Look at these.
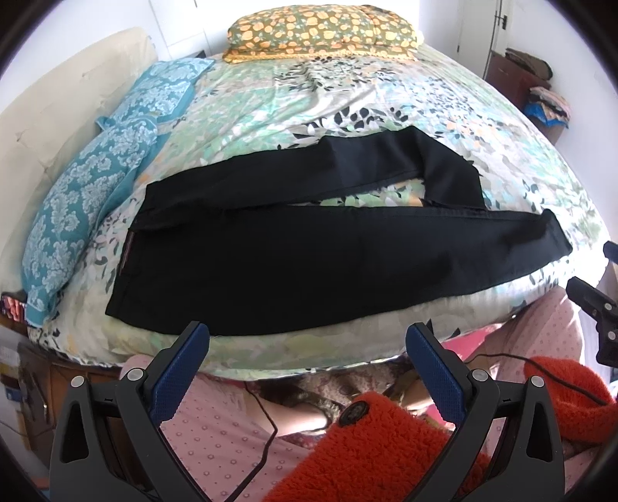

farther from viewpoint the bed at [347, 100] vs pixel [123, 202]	the bed at [347, 100]
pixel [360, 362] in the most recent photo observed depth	30.1 cm
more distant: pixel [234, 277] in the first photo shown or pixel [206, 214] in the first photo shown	pixel [206, 214] in the first photo shown
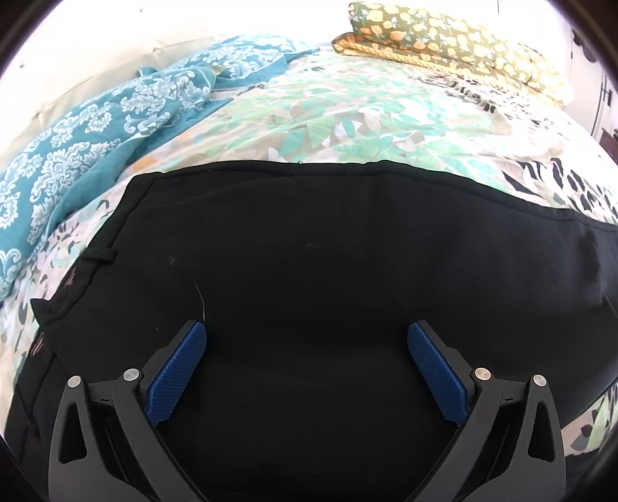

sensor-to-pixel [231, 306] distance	10.9 cm
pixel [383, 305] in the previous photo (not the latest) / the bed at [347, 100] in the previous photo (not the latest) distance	60.1 cm
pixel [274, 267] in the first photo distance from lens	35.1 cm
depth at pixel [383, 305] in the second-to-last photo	30.5 cm
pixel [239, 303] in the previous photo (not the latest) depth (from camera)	33.0 cm
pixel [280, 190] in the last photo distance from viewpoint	15.2 cm
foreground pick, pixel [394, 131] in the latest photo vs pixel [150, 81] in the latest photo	pixel [394, 131] in the latest photo
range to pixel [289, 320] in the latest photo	10.4 cm
